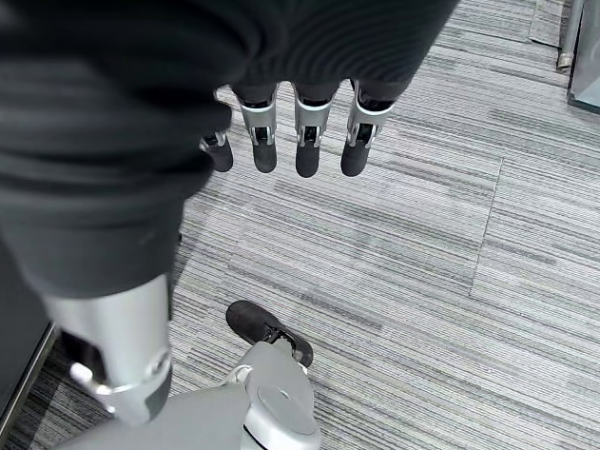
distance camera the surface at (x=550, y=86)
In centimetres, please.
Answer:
It's about 70.2 centimetres away.
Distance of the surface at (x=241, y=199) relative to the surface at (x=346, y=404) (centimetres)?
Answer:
Roughly 44.5 centimetres in a straight line.
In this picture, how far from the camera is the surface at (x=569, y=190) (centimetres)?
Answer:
Roughly 62.4 centimetres.
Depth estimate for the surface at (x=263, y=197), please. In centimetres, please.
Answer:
Its depth is about 64.7 centimetres.
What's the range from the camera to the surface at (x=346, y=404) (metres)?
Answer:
Roughly 0.519 metres.
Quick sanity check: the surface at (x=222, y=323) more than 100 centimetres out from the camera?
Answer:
no
